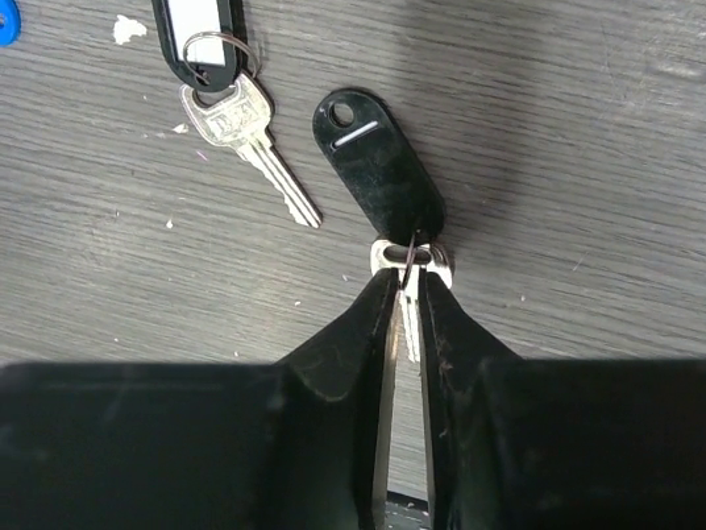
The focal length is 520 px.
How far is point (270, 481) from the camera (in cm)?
3.9
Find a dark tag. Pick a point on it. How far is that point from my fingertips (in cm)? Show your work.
Where the fingertips would meet: at (406, 281), depth ≈ 14.9 cm
Dark tag: at (358, 135), depth ≈ 13.4 cm
Forward = object depth - fingertip depth = 13.4 - 14.9 = -1.5 cm
Right of the fingertips ≈ -1.2 cm
Down from the fingertips ≈ -4.0 cm
Distance = √(forward² + right² + down²) = √((-1.5)² + (-1.2)² + (-4.0)²) = 4.4 cm
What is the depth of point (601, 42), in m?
0.113
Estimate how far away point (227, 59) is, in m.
0.128
